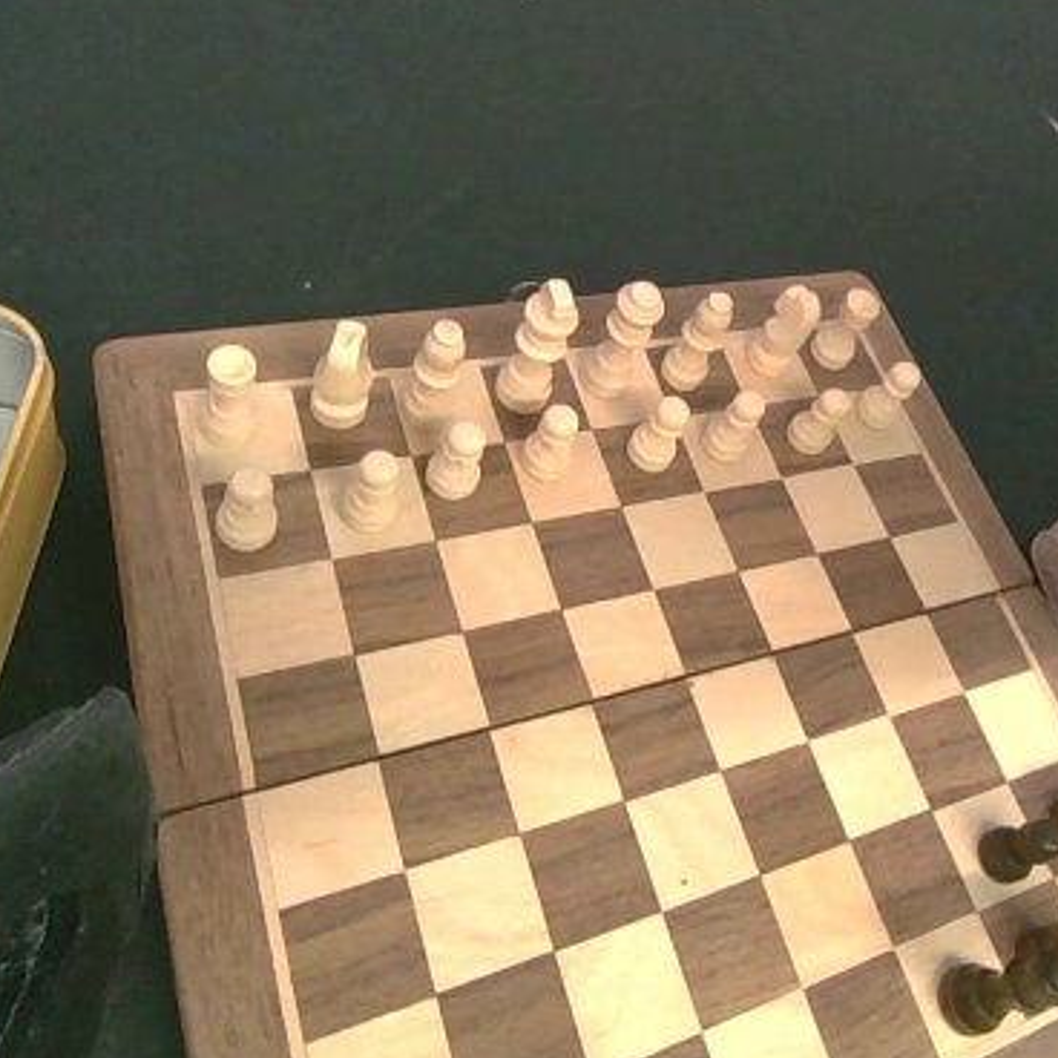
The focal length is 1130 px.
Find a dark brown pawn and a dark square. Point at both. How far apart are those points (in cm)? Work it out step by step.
Dark brown pawn: at (1007, 852), depth ≈ 32.4 cm
Dark square: at (303, 711), depth ≈ 29.3 cm
Offset across the image ≈ 20.0 cm
Depth offset = 32.4 - 29.3 = 3.1 cm
Straight-line distance = sqrt(offset across the image^2 + depth offset^2) = sqrt(20.0^2 + 3.1^2) = 20.2 cm
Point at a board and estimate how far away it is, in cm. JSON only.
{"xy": [711, 866], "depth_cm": 30.5}
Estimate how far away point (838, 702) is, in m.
0.346
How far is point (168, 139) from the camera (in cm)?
41.8
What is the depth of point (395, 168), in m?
0.446
